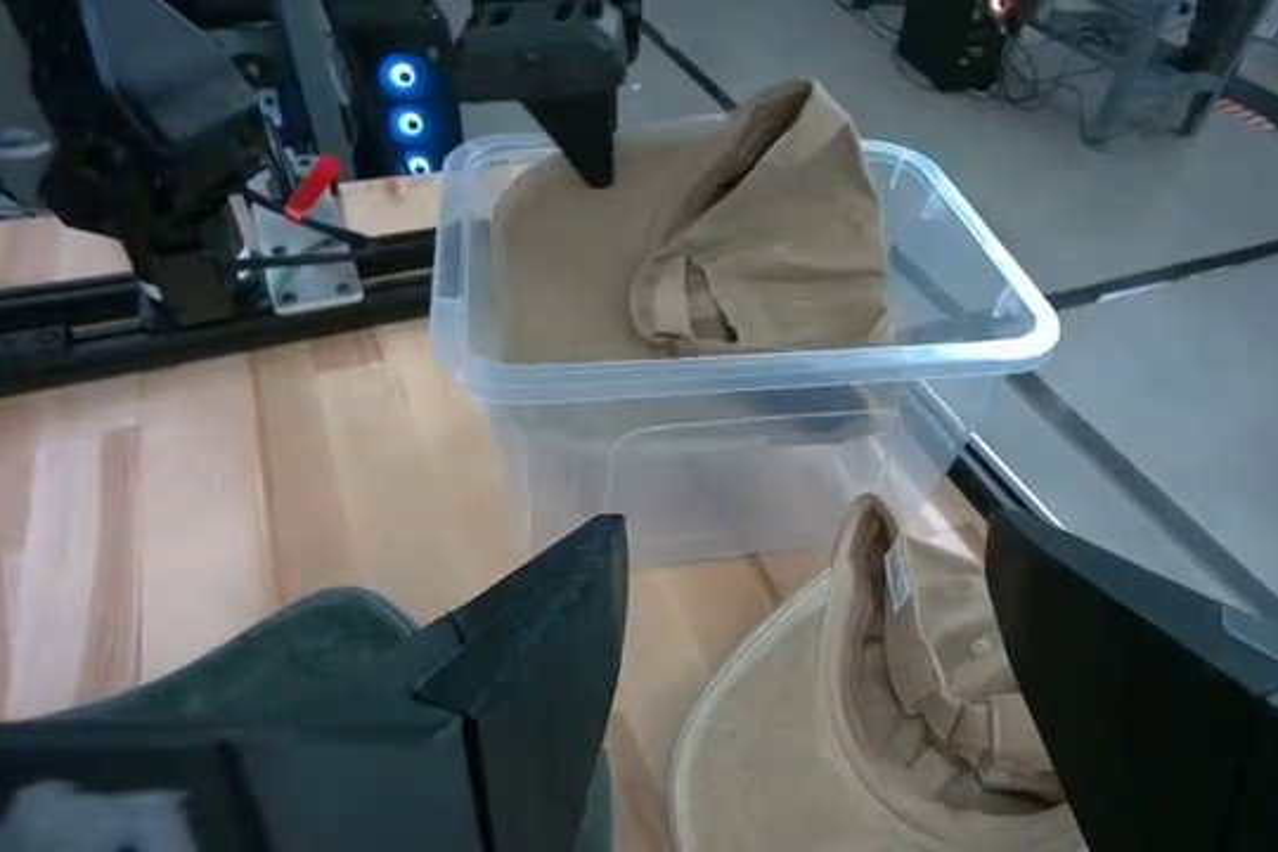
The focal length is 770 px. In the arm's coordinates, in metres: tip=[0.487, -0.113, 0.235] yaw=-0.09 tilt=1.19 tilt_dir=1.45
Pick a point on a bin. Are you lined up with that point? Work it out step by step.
Bin: at (969, 311)
Spot straight below the gripper: below the picture
Gap right in the picture ≈ 0.107 m
Gap up in the picture ≈ 0.249 m
Picture right, in the arm's axes = (cos(yaw), sin(yaw)) = (cos(-0.09), sin(-0.09)) = (0.996, -0.090)
Picture up, in the arm's axes = (-sin(yaw), cos(yaw)) = (0.090, 0.996)
Move = gap right × picture right + gap up × picture up = 0.107 × (0.996, -0.090) + 0.249 × (0.090, 0.996) = (0.129, 0.238) m
Goal = tip + move = (0.487, -0.113) + (0.129, 0.238) = (0.616, 0.125) m
Distance to move = √(0.129² + 0.238²) = 0.271 m
Lined up (within 0.02 m)? 0.271 ≥ 0.02, so no
